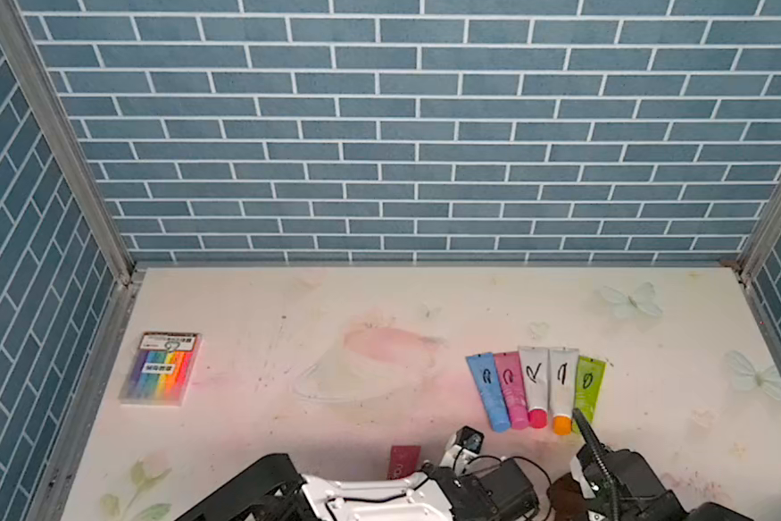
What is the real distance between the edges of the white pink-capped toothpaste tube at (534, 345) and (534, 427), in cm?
15.4
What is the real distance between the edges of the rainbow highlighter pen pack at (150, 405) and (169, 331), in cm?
12.5
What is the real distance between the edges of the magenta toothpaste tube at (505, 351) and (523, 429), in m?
0.145
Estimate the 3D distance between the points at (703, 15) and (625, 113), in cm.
16.9
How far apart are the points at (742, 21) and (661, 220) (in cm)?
36.6
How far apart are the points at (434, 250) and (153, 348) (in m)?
0.531
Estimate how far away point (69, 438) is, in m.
1.051
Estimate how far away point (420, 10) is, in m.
0.903
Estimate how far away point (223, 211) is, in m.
1.175
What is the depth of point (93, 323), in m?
1.184
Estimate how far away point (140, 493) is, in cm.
94.7
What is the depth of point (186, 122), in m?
1.036
